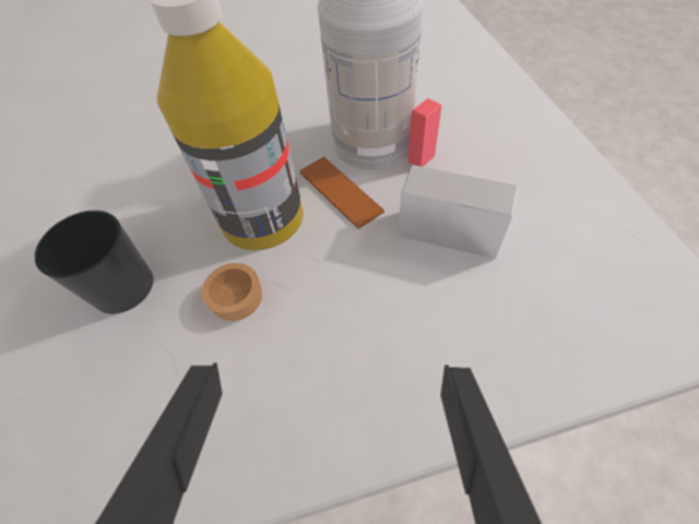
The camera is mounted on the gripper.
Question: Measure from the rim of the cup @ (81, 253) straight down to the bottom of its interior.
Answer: 5.0 cm.

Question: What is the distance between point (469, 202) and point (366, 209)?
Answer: 8.6 cm.

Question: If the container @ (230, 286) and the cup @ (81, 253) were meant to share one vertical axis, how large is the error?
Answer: 8.6 cm.

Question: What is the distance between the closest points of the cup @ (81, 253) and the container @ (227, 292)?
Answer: 4.4 cm.

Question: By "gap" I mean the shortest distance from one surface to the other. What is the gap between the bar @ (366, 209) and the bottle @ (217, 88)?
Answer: 1.7 cm.

